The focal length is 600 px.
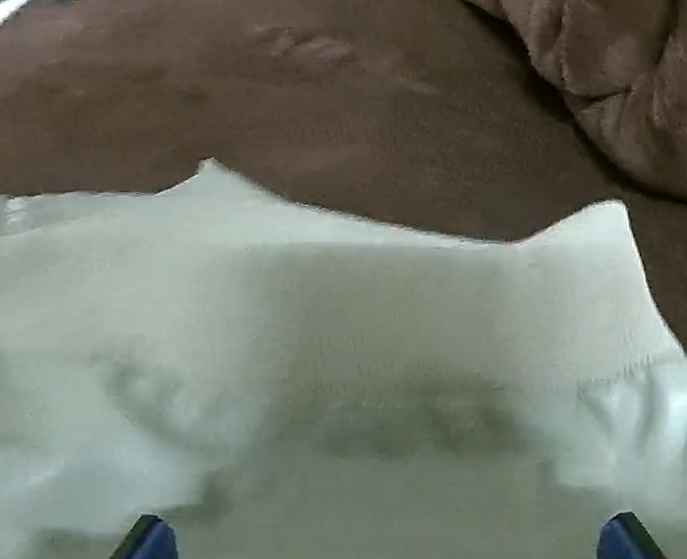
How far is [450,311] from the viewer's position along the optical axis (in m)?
0.176

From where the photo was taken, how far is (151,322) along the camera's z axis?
170 millimetres

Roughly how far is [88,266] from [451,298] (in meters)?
0.114

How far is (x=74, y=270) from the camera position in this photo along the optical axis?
183mm

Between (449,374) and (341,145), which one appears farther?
(341,145)

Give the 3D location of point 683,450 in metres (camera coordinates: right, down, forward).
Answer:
(0.091, 0.044, 0.139)

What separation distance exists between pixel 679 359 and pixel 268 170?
0.615ft

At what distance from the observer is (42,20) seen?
1.494ft

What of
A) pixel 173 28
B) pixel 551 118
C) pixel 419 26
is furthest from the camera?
pixel 173 28

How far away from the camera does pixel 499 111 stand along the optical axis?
282 mm

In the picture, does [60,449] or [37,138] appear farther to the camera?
[37,138]

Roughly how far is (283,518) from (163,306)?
0.071 m

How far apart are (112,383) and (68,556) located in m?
0.052

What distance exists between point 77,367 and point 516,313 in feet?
0.431

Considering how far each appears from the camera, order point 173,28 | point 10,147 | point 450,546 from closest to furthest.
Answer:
point 450,546, point 10,147, point 173,28

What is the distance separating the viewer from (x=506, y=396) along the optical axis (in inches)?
6.32

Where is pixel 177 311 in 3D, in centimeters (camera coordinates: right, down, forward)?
(-4.8, 0.9, 17.2)

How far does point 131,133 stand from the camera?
30.3 centimetres

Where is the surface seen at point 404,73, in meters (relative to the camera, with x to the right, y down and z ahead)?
(0.031, -0.113, 0.314)

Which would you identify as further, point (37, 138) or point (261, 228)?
point (37, 138)

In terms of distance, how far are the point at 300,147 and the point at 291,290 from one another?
121 mm

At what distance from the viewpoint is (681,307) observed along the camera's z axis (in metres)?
0.194

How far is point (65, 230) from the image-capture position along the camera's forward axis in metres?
0.195
